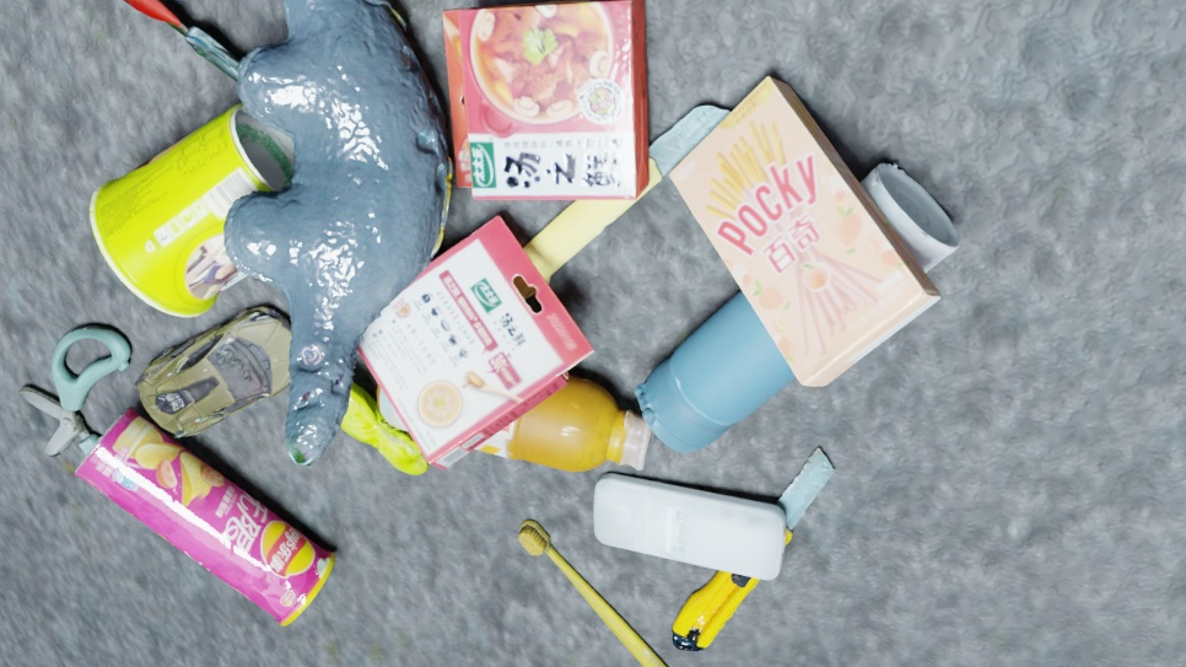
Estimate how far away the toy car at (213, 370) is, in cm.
87.1
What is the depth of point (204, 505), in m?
0.881
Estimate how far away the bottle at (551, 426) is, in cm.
77.7
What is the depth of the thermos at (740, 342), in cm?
68.5
